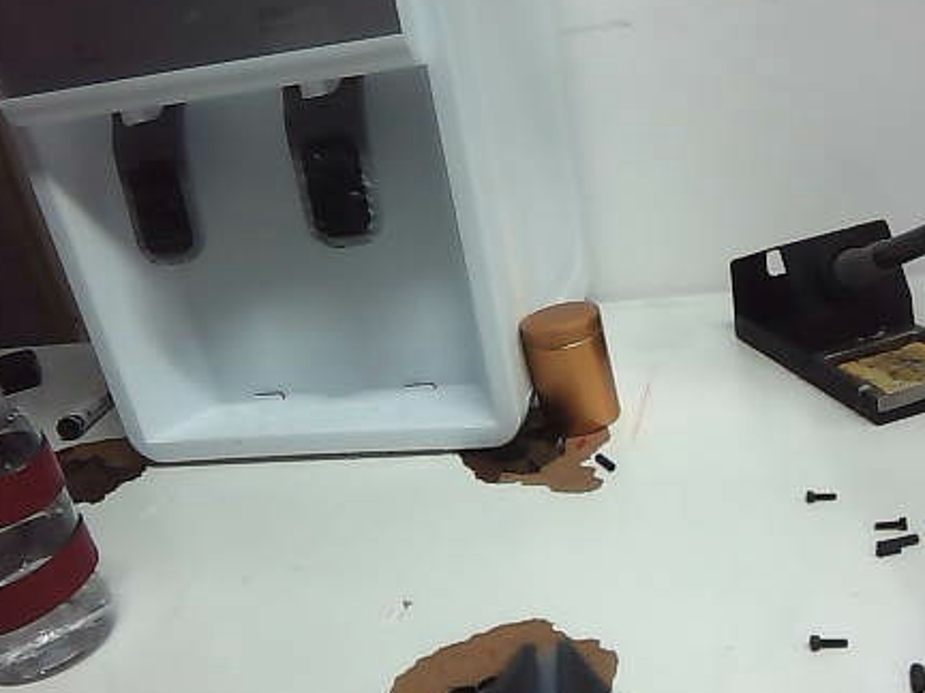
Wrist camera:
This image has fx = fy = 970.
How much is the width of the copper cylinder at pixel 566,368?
The estimated width of the copper cylinder at pixel 566,368 is 47mm.
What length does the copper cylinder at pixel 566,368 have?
Taking its longest dimension, the copper cylinder at pixel 566,368 measures about 78mm.
